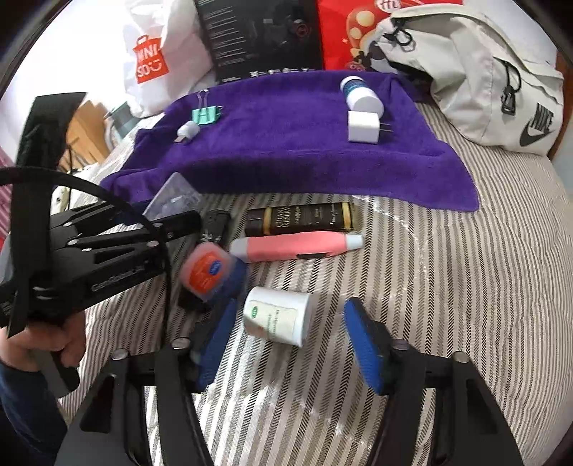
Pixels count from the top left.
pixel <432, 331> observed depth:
0.11 m
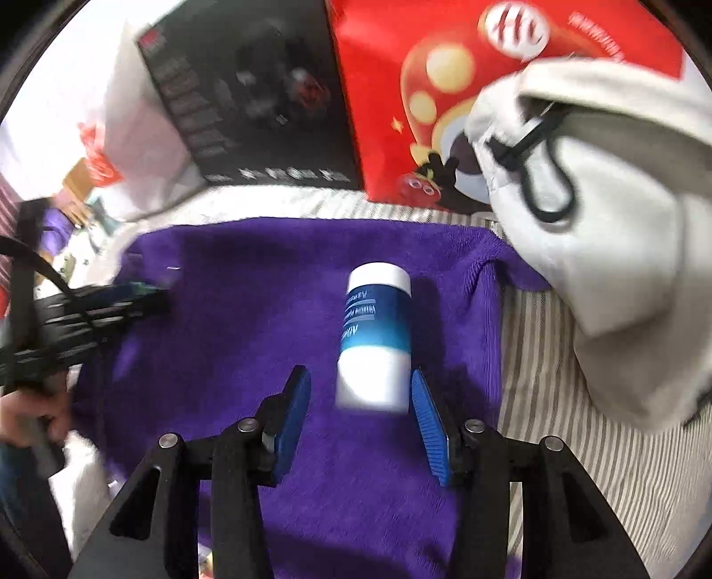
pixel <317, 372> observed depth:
0.16 m
